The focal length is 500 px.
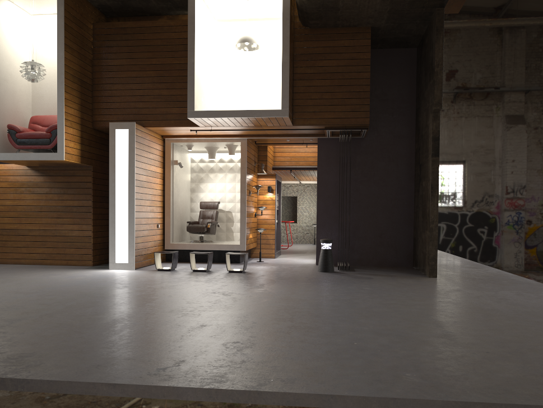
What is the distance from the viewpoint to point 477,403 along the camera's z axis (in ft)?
10.0

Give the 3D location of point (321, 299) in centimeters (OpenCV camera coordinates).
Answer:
(71, 134, 690)

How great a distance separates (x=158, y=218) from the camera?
11.9 meters

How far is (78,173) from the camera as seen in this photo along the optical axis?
1113cm

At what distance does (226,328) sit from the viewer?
5075 millimetres

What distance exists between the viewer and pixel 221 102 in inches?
455

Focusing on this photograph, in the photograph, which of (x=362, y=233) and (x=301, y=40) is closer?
(x=301, y=40)

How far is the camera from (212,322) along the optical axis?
5.31m

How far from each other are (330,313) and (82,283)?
455 centimetres

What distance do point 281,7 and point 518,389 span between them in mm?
9463

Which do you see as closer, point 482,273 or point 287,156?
point 482,273

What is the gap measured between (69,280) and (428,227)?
673 cm

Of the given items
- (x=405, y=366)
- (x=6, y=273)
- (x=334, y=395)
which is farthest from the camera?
(x=6, y=273)

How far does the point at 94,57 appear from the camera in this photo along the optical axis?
11.1 meters

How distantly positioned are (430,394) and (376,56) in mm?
9870

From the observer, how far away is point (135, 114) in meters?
11.0

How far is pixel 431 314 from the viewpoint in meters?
5.88

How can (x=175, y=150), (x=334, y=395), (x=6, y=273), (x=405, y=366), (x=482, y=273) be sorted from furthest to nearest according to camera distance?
(x=175, y=150), (x=482, y=273), (x=6, y=273), (x=405, y=366), (x=334, y=395)

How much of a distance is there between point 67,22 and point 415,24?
22.9 feet

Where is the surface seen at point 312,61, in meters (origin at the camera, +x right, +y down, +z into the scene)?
(0.86, -2.97, 10.53)

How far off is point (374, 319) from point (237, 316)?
1557 mm

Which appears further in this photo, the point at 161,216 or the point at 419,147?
the point at 161,216

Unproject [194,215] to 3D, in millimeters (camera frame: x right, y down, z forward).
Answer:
(-2126, 314, 13778)
